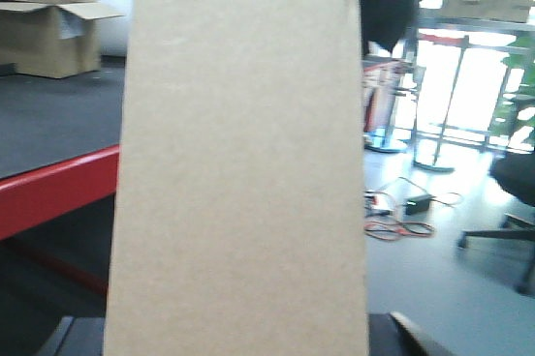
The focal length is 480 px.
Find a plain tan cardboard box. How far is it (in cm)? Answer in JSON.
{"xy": [238, 233], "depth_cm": 8.5}
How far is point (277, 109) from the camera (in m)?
0.088
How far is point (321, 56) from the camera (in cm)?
9.0
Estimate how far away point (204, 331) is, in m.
0.083
